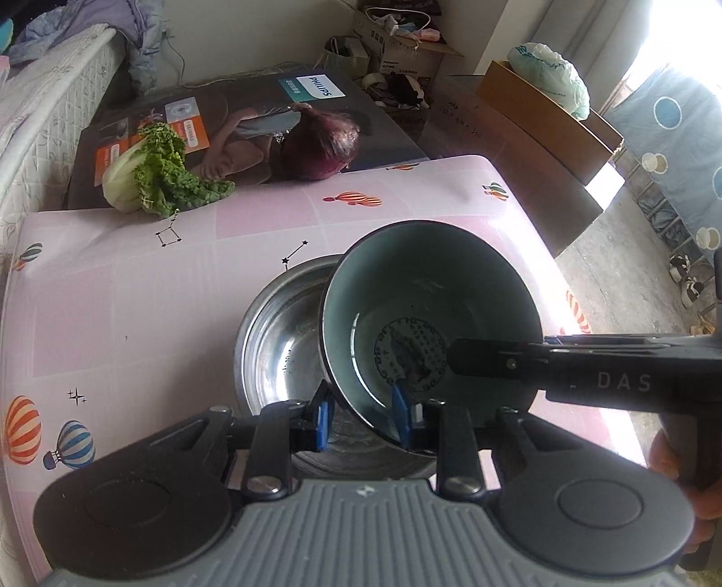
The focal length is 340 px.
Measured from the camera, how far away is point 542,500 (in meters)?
0.051

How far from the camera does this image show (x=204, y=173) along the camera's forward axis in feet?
1.293

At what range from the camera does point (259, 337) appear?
22.1 centimetres

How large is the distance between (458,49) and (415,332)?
1.435m

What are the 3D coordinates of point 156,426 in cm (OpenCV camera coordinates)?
(-15.7, 8.9, 20.8)

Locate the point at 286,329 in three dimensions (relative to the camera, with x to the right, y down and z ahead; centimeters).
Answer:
(-5.6, 1.6, 24.0)

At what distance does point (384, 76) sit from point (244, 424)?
1493 mm

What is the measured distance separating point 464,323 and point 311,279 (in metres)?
0.116

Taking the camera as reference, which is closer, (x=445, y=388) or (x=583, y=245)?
(x=445, y=388)

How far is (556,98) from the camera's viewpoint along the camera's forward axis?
0.654 m

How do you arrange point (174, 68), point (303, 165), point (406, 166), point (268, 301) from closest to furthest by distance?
1. point (268, 301)
2. point (303, 165)
3. point (406, 166)
4. point (174, 68)

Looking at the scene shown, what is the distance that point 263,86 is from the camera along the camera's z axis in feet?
1.689

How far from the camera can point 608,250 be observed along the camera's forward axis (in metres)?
1.277

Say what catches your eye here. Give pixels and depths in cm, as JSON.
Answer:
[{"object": "stainless steel bowl", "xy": [280, 334], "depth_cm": 23.7}, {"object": "pale blue patterned ceramic bowl", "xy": [428, 316], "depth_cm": 19.2}, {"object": "worktop", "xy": [135, 293], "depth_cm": 24.9}]

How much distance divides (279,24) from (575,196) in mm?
1419

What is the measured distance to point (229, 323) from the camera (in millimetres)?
258

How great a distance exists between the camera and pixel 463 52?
1.042 meters

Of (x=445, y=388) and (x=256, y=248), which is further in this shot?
(x=256, y=248)
